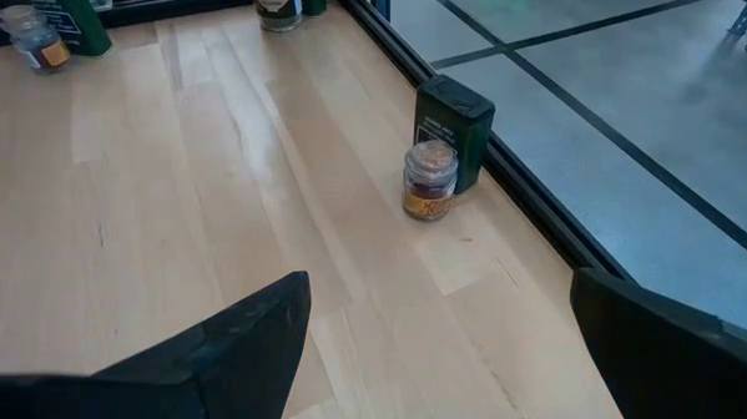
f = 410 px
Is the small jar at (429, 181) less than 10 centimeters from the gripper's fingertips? No.
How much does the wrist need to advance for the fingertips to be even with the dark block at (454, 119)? Approx. 21.3 centimeters.
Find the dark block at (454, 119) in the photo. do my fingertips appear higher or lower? Lower.
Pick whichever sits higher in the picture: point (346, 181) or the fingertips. Point (346, 181).
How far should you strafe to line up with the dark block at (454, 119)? 3.1 centimeters to the right.
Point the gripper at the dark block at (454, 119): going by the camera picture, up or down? Up.
